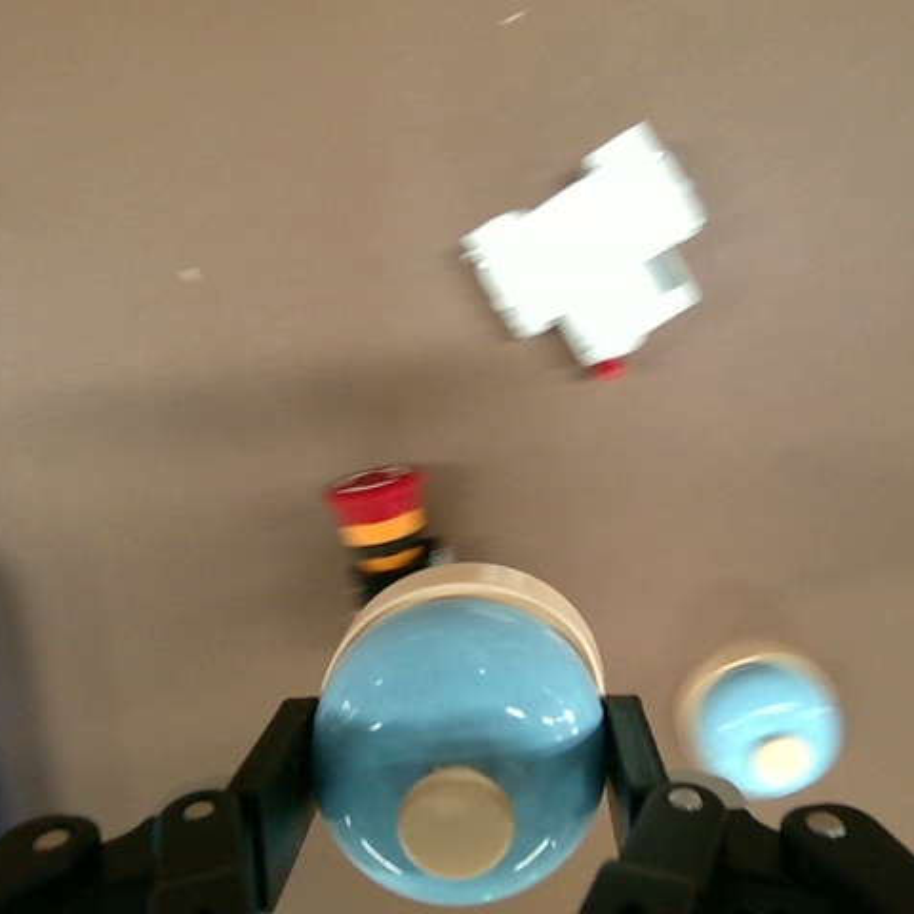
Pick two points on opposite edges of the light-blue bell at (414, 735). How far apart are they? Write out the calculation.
Actual span: about 5.4 cm
Edges: (313, 735), (604, 735)
Apparent span = 604 - 313 = 291 px
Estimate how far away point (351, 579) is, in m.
0.333
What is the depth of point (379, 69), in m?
0.293
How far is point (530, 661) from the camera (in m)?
0.133
